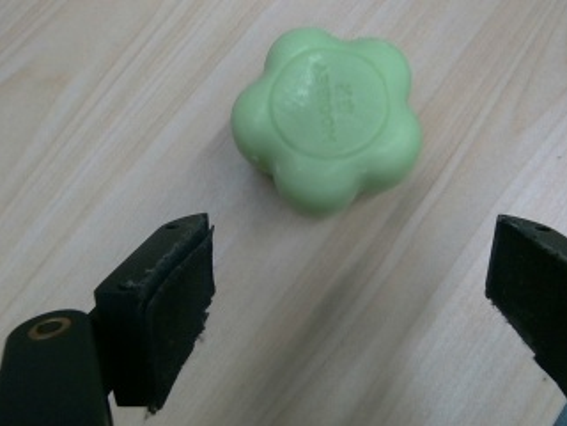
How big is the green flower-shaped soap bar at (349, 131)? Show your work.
True span ~ 6.2 cm
Edge pixels: (269, 51), (397, 179)
Span in the image = sqrt((397 - 269)**2 + (179 - 51)**2) = 181 px
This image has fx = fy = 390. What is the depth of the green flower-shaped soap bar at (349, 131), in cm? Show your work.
Depth = focal length * true span / span in the image = 390 * 6.2 / 181 = 13.4 cm
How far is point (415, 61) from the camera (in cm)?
16.3
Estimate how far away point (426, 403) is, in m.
0.141
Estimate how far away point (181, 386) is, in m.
0.144
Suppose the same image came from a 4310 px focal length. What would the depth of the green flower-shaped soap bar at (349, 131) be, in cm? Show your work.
Depth = focal length * true span / span in the image = 4310 * 6.2 / 181 = 147.6 cm
